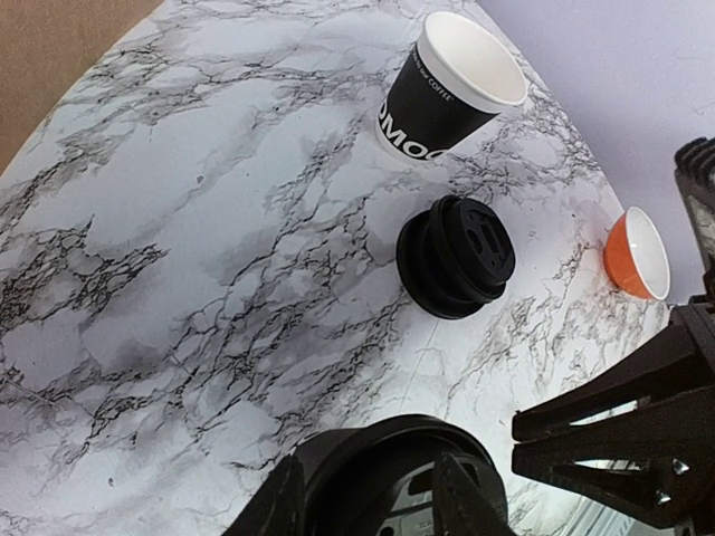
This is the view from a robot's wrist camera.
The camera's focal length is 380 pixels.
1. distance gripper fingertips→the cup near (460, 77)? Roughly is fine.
About 21 cm straight-line.
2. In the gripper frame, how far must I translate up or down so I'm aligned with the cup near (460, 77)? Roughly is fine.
Shift 11 cm up.
